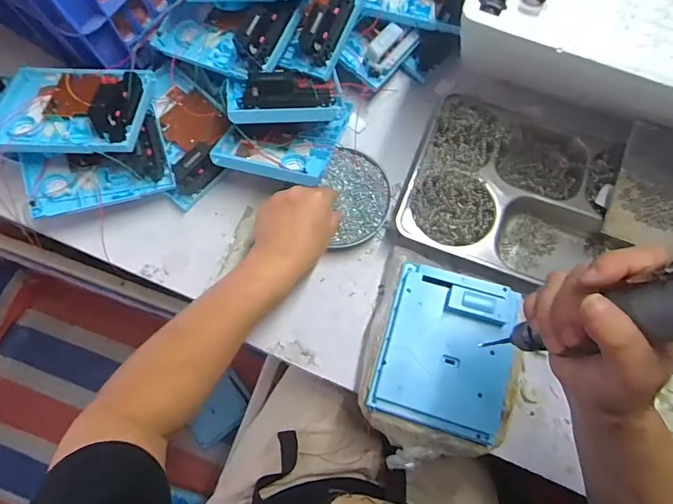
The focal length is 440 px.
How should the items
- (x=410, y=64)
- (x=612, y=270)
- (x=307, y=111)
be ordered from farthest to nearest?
1. (x=410, y=64)
2. (x=307, y=111)
3. (x=612, y=270)

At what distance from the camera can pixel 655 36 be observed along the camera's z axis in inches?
15.97

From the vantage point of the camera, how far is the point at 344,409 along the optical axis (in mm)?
546

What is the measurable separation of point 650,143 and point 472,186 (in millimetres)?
214

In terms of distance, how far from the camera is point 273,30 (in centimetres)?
51.6

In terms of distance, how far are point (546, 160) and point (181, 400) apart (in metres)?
0.51

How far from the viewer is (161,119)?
56.2cm

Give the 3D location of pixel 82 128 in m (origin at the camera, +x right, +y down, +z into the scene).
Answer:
(-0.289, -0.141, 0.495)

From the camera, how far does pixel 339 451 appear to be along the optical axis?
527 millimetres

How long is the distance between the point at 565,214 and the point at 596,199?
0.04 metres

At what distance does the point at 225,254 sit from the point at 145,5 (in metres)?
0.33

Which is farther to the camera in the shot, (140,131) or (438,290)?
(140,131)

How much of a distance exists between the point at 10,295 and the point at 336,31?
1.15m

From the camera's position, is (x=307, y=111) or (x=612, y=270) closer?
(x=612, y=270)

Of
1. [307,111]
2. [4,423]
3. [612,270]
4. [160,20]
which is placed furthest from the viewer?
[4,423]

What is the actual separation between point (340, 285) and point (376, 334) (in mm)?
84

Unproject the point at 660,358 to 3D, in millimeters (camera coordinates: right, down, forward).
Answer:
(176, 58, 246)

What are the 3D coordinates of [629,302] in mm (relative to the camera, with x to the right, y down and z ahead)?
(161, 28, 249)

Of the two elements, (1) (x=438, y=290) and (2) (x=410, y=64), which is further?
(2) (x=410, y=64)

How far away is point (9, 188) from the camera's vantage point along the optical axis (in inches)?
21.95

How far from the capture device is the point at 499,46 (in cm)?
51.5

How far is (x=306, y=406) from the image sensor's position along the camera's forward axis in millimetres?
549

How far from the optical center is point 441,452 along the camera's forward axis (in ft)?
1.49
